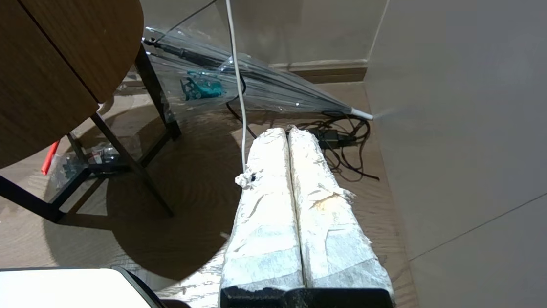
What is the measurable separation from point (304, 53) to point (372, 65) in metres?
0.17

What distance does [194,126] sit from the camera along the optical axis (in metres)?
0.90

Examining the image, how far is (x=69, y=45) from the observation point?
295mm

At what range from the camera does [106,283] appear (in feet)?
1.43

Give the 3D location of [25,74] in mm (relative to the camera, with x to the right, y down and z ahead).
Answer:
(-229, -74, 276)

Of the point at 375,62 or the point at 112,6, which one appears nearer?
the point at 112,6

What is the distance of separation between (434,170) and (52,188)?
857 mm

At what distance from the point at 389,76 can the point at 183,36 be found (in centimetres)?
48.4

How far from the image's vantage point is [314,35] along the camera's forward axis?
76.4 cm

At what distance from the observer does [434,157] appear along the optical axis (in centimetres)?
50.9

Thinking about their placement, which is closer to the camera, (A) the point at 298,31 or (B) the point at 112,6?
(B) the point at 112,6

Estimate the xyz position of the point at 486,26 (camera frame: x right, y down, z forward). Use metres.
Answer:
(0.250, -0.150, 0.377)

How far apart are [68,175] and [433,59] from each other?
844mm

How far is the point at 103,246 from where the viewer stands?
70.3 centimetres

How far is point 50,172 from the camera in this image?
0.78 metres

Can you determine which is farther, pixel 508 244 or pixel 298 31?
pixel 298 31

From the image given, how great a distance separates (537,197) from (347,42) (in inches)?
22.64

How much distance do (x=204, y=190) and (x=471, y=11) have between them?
641 millimetres

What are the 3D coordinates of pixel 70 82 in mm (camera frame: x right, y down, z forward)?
(-215, -76, 320)

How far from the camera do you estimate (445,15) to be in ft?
1.54

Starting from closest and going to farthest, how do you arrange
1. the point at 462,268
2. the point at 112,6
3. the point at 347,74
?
the point at 112,6, the point at 462,268, the point at 347,74

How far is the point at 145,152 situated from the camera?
2.591 ft

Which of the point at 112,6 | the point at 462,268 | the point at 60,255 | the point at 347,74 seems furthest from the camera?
the point at 347,74
